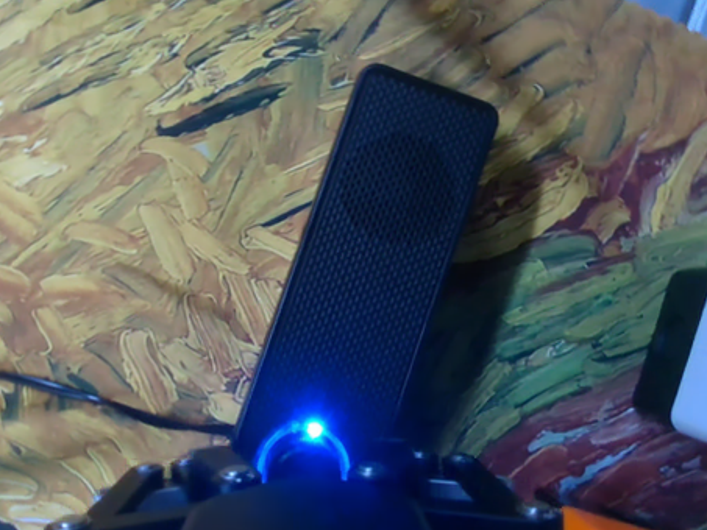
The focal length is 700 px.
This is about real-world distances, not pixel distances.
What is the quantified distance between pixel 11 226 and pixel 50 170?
0.031 m

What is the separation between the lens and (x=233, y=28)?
12.67 inches

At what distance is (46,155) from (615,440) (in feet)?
0.948

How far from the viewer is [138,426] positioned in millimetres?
314

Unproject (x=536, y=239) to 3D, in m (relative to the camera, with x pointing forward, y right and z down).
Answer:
(0.327, 0.083, -0.012)

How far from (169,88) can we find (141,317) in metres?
0.106

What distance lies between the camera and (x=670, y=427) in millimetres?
328

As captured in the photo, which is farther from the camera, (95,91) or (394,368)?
(95,91)

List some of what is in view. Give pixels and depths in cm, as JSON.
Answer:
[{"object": "knob", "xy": [303, 446], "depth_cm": 26.0}]

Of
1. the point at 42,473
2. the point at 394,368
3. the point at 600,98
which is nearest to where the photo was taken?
the point at 394,368

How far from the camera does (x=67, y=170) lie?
31.6cm

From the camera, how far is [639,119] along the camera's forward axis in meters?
0.332

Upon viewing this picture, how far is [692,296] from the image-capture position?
12.12 inches

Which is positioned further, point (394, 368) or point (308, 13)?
point (308, 13)

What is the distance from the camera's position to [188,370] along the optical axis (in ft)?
1.044

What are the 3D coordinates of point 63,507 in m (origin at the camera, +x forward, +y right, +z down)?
(0.311, -0.130, 0.108)

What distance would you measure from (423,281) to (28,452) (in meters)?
0.192

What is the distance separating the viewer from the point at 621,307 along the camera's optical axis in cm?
32.8
